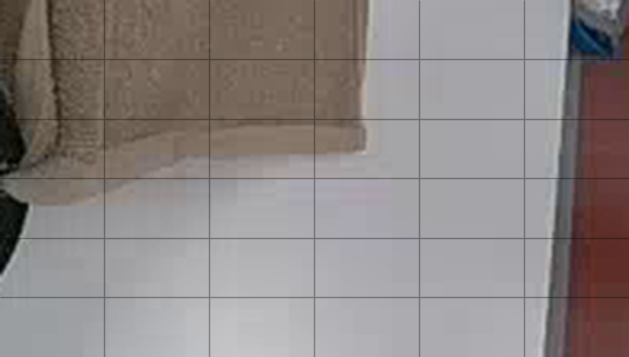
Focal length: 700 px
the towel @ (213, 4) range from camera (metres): 0.34
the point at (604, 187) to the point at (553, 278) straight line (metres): 0.41
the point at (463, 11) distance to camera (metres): 0.51
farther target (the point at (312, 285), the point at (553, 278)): point at (553, 278)
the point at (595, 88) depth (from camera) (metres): 2.29
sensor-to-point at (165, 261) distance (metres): 0.34
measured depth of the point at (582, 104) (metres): 2.24
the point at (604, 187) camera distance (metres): 2.32
